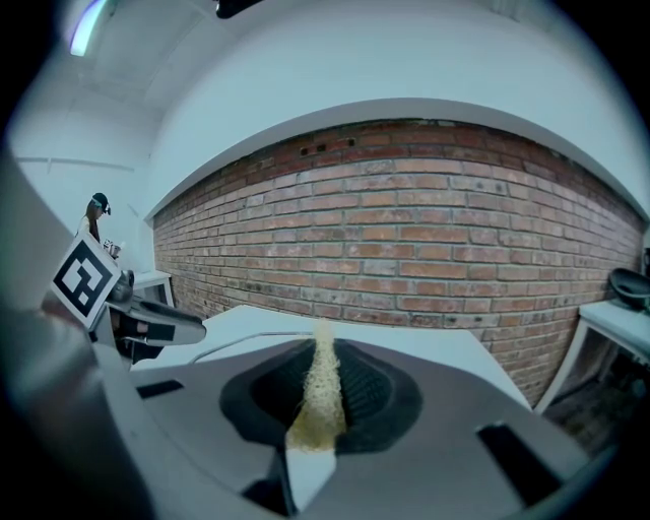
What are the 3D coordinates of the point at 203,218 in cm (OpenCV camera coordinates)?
(-78.6, -27.9, 81.3)

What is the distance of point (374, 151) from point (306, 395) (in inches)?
25.11

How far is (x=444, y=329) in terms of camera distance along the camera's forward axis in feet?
1.43

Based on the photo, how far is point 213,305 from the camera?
851 millimetres

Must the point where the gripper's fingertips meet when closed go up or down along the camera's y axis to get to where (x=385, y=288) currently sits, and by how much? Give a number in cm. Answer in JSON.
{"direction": "down", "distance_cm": 3.8}

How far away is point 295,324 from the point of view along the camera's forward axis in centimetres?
45.0

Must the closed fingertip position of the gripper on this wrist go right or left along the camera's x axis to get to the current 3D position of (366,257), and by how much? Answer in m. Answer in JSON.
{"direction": "right", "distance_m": 0.143}

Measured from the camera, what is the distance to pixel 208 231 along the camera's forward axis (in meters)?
0.80

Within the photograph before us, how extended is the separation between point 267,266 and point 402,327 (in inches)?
23.49

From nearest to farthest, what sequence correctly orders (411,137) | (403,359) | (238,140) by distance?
1. (403,359)
2. (411,137)
3. (238,140)

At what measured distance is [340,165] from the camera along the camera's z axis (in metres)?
0.51

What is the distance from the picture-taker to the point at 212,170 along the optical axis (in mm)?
660

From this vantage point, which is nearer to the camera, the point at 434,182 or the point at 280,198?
the point at 434,182

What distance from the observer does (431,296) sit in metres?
0.45

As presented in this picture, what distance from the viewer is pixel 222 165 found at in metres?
0.64

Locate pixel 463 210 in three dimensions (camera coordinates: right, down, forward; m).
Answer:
(0.446, -0.168, 0.385)

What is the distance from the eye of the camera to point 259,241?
65.9 centimetres

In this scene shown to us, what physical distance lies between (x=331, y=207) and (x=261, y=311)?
0.46 meters

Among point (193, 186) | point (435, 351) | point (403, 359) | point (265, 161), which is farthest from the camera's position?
point (193, 186)

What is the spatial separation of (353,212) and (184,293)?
1465mm

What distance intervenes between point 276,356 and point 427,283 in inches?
20.47

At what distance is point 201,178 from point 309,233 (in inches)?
32.34

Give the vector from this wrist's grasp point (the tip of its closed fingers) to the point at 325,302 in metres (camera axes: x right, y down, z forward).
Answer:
(0.005, 0.100, 0.471)

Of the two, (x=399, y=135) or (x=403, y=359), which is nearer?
(x=403, y=359)

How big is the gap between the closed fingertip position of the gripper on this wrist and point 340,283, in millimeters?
449

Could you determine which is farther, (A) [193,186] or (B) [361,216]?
(A) [193,186]

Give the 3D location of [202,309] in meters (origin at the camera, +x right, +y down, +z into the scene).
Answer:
(-0.902, 0.343, 0.919)
